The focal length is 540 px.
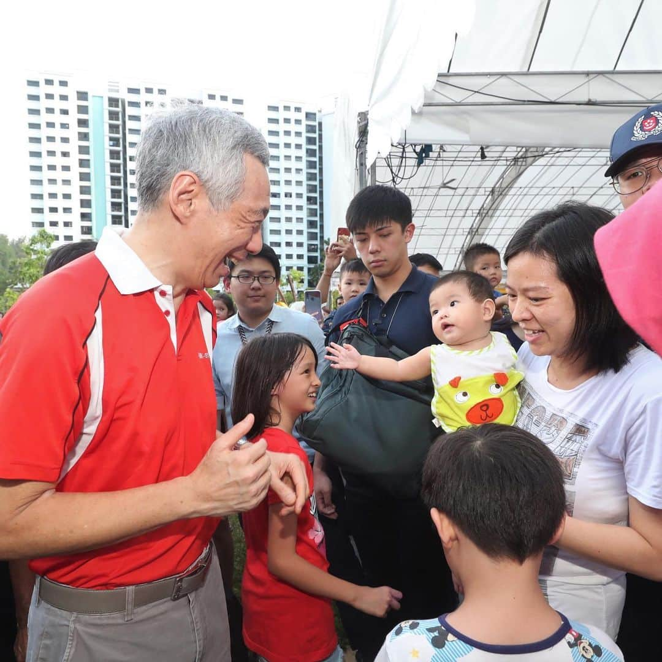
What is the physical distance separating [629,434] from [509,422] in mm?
548

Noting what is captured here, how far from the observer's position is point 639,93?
6230 mm

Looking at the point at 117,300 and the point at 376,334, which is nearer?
the point at 117,300

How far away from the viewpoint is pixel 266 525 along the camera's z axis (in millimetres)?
1946

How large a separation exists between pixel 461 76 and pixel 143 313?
5753 millimetres

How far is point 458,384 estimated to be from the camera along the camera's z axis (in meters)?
1.97

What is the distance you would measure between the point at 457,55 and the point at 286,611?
753 centimetres

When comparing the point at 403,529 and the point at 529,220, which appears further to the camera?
the point at 403,529

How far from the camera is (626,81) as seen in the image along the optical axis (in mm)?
6266

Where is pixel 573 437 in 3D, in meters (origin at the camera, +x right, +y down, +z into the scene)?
(0.66, 0.29, 1.46)

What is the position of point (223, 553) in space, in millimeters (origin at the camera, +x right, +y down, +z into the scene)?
(-663, 1369, 3303)

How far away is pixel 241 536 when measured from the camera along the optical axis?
16.4ft

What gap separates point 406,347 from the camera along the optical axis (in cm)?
257

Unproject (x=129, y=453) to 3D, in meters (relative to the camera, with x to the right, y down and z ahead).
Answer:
(-0.51, 0.31, 1.34)

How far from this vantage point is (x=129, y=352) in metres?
1.33

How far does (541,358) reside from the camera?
5.98 feet

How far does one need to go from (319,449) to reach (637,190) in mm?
1699

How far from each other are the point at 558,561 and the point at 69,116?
297ft

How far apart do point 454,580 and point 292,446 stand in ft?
2.23

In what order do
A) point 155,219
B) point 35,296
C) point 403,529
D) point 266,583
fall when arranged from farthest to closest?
point 403,529 > point 266,583 > point 155,219 > point 35,296

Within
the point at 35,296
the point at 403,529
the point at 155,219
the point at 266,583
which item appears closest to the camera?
the point at 35,296

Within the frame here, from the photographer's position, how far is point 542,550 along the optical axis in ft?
4.13
